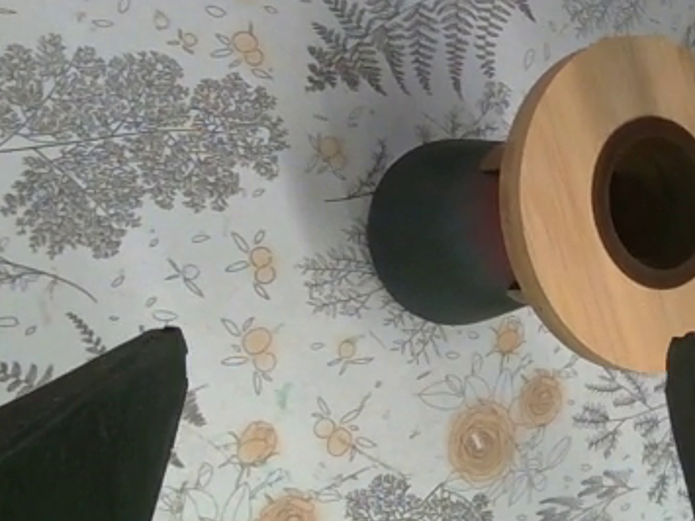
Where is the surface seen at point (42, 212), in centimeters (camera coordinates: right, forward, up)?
(-11.8, 34.4, 1.9)

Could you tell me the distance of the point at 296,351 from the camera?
0.383 meters

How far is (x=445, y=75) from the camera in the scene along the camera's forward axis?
422mm

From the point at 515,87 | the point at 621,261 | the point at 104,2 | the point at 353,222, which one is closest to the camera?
the point at 621,261

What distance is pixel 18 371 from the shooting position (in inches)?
13.32

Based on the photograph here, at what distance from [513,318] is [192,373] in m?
0.165

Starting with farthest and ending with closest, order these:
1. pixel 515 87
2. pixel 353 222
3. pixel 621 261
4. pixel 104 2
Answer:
1. pixel 515 87
2. pixel 353 222
3. pixel 104 2
4. pixel 621 261

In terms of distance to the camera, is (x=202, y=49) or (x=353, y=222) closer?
(x=202, y=49)

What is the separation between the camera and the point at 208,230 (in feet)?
1.214

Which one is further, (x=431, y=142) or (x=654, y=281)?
(x=431, y=142)

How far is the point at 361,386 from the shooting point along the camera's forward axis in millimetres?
396

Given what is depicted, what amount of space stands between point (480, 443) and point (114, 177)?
21.5cm

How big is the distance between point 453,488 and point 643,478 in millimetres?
126

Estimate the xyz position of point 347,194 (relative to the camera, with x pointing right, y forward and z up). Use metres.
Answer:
(0.001, 0.397, 0.031)

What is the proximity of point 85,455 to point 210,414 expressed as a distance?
260 millimetres

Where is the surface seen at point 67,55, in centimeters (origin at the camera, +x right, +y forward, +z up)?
(-11.1, 35.0, 8.3)

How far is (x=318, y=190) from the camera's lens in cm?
39.1

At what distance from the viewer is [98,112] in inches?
13.93

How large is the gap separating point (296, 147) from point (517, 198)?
5.88 inches

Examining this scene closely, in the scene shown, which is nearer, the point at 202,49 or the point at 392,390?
the point at 202,49

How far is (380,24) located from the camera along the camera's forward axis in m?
0.408

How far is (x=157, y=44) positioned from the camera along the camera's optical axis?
0.365 metres

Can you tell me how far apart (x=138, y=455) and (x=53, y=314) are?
0.229m
